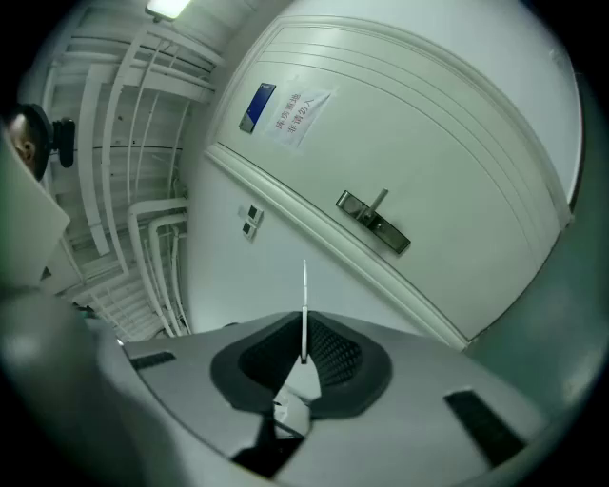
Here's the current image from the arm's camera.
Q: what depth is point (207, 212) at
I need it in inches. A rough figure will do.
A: 36 inches.
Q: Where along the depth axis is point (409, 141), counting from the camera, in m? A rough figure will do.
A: 0.38 metres.
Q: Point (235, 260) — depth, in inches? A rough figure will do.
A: 36 inches.
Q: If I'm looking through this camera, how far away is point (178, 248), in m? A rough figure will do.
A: 1.31 metres.
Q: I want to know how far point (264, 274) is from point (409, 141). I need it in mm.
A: 941 millimetres.
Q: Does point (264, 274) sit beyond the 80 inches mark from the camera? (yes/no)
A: No.
